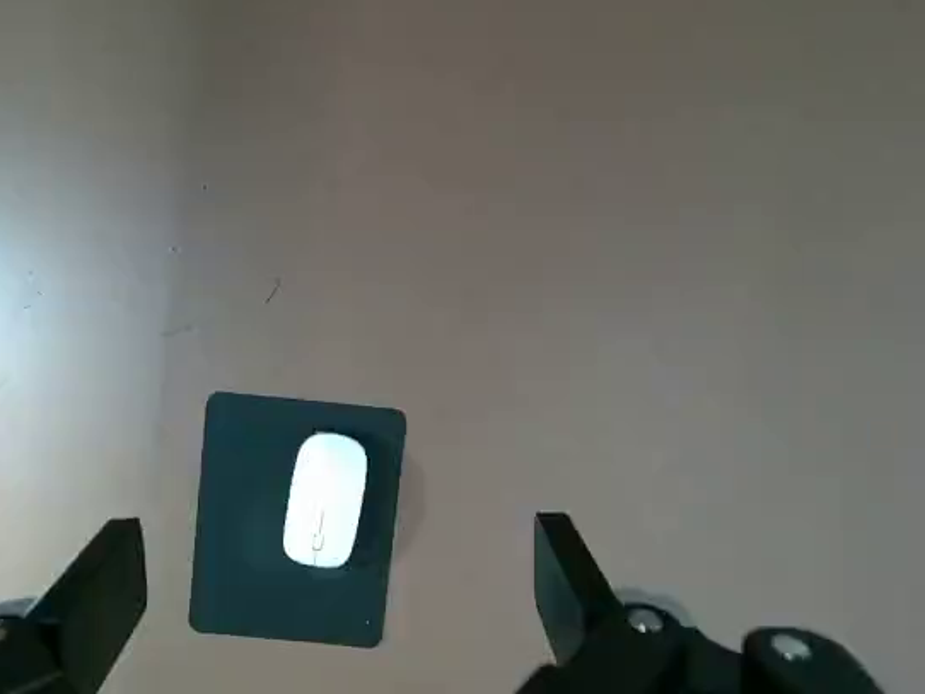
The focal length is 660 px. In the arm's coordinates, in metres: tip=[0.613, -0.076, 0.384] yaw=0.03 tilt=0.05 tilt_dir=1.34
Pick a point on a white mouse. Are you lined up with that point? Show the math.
White mouse: at (331, 462)
Where the gripper would land: (366, 323)
Gap right in the picture ≈ -0.028 m
Gap up in the picture ≈ -0.106 m
Picture right, in the arm's axes = (cos(yaw), sin(yaw)) = (cos(0.03), sin(0.03)) = (1.000, 0.030)
Picture up, in the arm's axes = (-sin(yaw), cos(yaw)) = (-0.030, 1.000)
Move = gap right × picture right + gap up × picture up = -0.028 × (1.000, 0.030) + (-0.106) × (-0.030, 1.000) = (-0.025, -0.107) m
Goal = tip + move = (0.613, -0.076) + (-0.025, -0.107) = (0.588, -0.183) m
Length of the move = √((-0.025)² + (-0.107)²) = 0.110 m
Lined up (within 0.02 m)? 0.110 ≥ 0.02, so no
